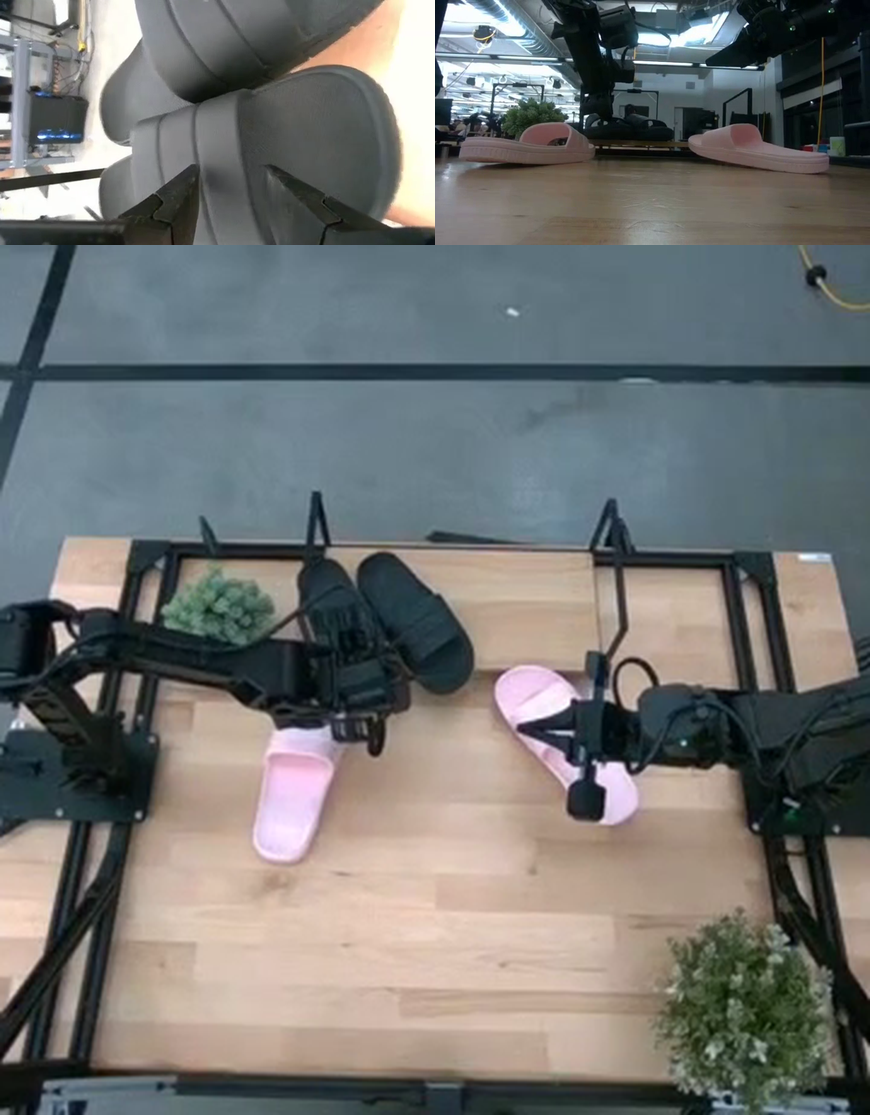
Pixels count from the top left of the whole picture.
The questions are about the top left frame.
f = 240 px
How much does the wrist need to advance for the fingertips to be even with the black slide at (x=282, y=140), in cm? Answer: 0.8 cm
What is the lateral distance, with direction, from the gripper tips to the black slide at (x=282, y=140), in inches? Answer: right: 0.9 in
